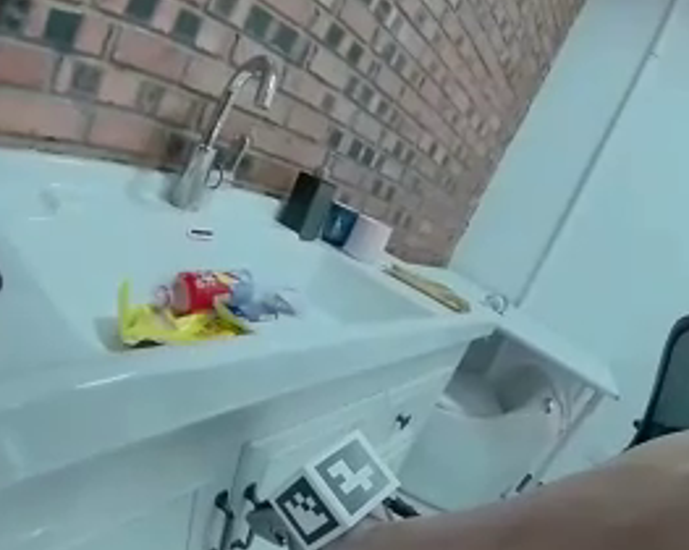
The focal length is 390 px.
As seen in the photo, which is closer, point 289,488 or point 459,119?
point 289,488

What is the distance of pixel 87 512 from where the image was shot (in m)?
0.249

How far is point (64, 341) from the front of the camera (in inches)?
16.34

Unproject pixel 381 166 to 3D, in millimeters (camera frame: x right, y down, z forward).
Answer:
(95, -302, 1134)

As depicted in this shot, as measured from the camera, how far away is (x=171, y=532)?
1.119 feet

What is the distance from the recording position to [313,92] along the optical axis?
85.0 centimetres

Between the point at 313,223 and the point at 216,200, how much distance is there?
0.211 metres

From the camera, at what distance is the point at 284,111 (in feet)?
2.690

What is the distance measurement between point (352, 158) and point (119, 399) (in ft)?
3.022

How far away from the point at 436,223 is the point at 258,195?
2.825 feet

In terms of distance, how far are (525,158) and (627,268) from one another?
642 mm

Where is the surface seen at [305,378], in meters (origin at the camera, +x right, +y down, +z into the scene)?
(-0.034, 0.084, 0.327)

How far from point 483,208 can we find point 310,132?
1085 mm

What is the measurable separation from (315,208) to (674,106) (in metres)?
1.515

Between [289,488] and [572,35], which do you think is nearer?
[289,488]

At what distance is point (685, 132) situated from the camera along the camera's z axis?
4.120ft

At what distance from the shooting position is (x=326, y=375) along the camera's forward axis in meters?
0.352

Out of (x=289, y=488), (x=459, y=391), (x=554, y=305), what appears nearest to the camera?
(x=289, y=488)

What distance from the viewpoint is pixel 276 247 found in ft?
2.607

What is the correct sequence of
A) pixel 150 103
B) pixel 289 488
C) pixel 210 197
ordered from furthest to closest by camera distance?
pixel 210 197
pixel 150 103
pixel 289 488

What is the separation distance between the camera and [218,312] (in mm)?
597

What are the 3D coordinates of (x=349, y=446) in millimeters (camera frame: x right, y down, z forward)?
(1, 147, 325)

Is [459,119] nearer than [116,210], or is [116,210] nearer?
[116,210]
